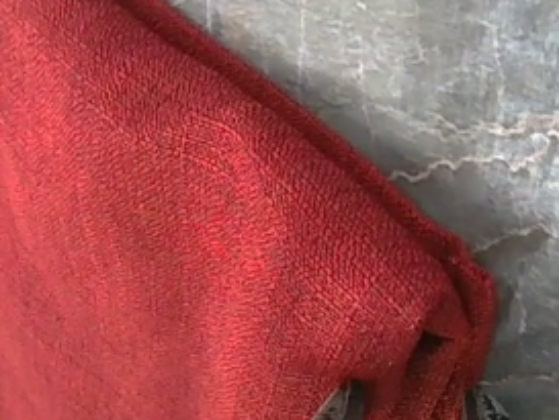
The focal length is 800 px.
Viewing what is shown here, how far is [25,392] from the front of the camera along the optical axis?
0.29 metres

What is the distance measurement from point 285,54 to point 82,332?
0.12 m

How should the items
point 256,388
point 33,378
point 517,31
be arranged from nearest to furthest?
point 517,31 < point 256,388 < point 33,378

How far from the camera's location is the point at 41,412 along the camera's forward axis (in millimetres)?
285

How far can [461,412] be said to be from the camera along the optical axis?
147 mm

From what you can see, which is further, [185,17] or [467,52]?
[185,17]

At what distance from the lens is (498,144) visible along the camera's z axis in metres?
0.13

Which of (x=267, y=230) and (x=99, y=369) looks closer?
(x=267, y=230)

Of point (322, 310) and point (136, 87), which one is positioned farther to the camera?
point (136, 87)

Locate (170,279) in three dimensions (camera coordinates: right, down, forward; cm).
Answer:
(-2.4, 1.6, 19.1)

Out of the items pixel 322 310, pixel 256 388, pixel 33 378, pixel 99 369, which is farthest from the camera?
pixel 33 378

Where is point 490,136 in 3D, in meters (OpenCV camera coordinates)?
(0.034, -0.012, 0.128)

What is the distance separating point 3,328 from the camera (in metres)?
0.28

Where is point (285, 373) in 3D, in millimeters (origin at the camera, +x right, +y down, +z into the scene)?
(1, 33, 161)

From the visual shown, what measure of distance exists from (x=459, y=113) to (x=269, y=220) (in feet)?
0.14

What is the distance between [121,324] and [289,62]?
0.10 metres

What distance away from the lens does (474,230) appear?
135 millimetres

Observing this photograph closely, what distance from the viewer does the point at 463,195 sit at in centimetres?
13.5

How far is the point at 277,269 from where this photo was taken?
152 mm

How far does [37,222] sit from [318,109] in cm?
10.7

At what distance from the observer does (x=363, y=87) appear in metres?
0.14

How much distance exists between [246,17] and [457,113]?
0.05 m

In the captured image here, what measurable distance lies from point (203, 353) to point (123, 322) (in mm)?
37
